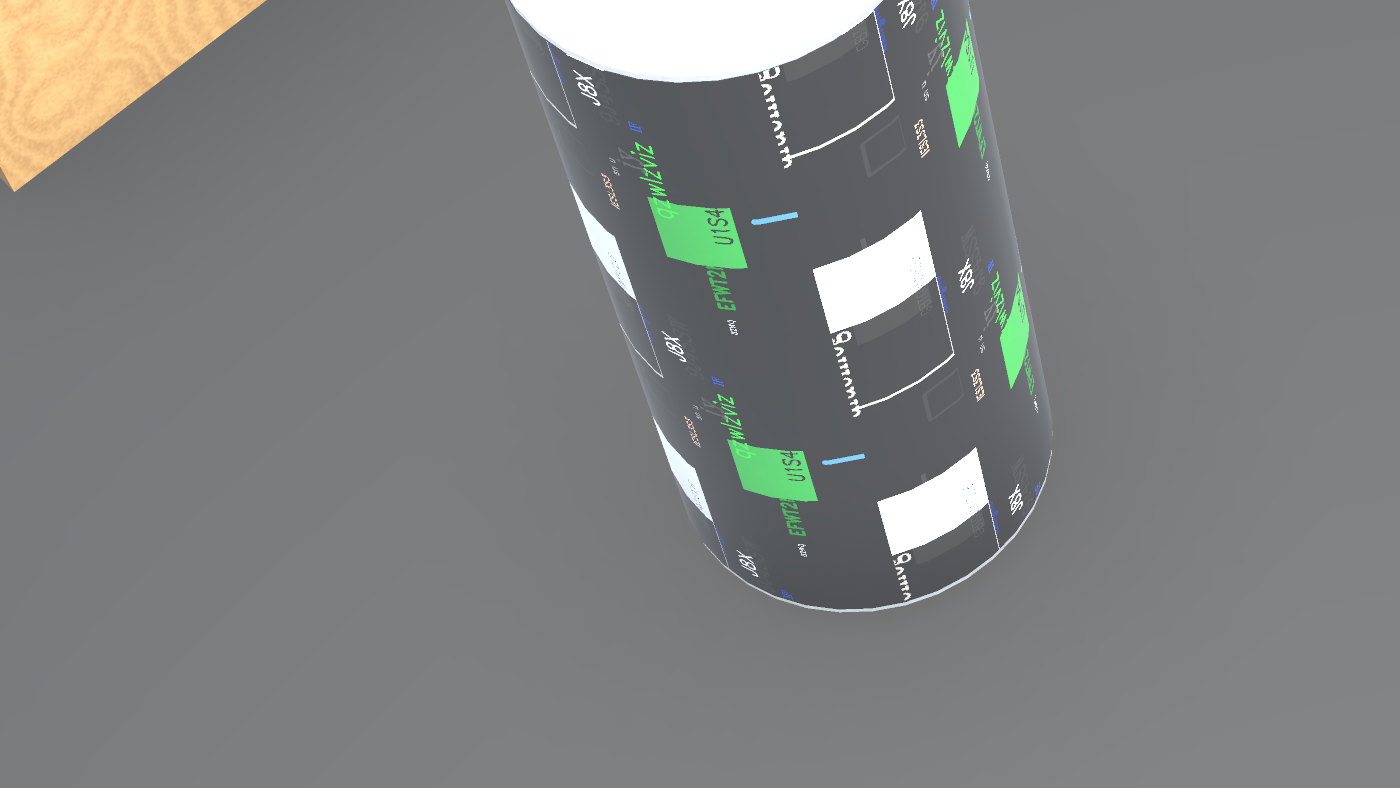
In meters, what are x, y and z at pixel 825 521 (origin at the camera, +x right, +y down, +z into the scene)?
(0.017, 0.017, 0.557)

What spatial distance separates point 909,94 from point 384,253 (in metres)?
0.156

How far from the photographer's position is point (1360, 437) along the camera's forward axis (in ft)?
1.914

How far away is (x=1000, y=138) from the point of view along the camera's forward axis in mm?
620

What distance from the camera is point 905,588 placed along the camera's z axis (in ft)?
1.882

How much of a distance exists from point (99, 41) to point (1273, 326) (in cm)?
18.2

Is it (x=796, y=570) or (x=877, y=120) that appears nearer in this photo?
(x=877, y=120)

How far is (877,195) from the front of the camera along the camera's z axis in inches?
19.68

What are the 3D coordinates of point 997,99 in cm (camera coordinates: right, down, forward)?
(4.4, -4.3, 62.4)

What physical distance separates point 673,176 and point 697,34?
0.081 feet

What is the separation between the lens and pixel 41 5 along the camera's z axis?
625mm

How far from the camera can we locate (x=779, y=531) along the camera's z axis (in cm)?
56.2

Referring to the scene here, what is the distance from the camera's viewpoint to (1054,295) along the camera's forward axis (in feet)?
1.982

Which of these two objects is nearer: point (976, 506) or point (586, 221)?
point (586, 221)

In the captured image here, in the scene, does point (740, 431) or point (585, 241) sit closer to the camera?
point (740, 431)

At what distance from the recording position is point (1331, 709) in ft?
1.846

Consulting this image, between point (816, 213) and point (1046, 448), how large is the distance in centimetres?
9.5

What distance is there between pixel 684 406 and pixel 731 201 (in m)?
0.056

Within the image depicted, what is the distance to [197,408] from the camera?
0.620m

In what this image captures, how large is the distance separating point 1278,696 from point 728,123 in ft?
0.437

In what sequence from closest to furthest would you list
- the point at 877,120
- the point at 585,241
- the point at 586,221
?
the point at 877,120, the point at 586,221, the point at 585,241

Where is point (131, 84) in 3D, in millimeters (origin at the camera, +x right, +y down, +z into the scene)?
(-87, -48, 649)

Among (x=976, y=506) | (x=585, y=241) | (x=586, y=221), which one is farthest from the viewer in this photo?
(x=585, y=241)
